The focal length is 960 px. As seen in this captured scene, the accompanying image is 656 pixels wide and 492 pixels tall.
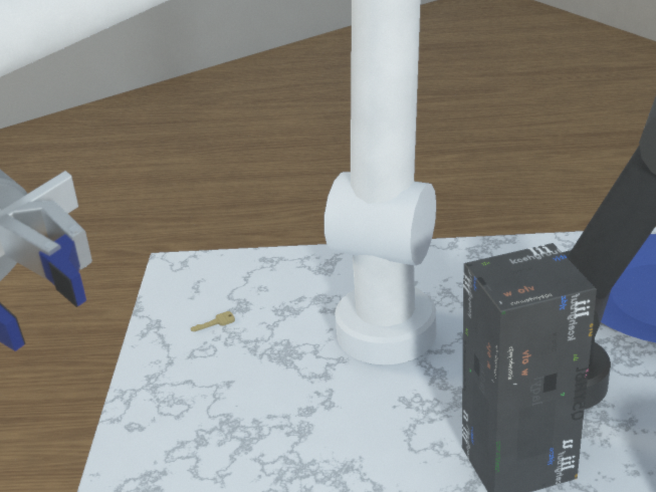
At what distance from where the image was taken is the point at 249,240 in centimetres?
281.3

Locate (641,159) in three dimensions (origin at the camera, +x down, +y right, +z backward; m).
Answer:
(-0.067, 0.242, -0.734)

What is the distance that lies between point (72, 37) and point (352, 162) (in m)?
0.321

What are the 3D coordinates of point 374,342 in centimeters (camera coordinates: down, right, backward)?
(9.4, 4.5, -92.6)

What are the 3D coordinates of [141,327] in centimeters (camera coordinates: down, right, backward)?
(8.7, -19.9, -102.4)

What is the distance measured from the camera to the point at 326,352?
967 millimetres

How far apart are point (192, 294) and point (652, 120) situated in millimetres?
558

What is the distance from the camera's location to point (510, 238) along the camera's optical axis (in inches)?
44.11

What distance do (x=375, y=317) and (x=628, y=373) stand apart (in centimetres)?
24.8

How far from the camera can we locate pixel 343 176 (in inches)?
35.50

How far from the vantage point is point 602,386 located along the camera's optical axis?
2.830 ft

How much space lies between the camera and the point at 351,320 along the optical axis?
95.1 centimetres

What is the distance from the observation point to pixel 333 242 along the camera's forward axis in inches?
35.35

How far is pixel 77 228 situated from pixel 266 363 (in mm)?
501

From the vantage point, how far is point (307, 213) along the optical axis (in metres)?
2.921

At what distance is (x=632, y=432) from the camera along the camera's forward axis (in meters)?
0.843

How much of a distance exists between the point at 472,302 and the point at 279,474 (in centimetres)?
23.8
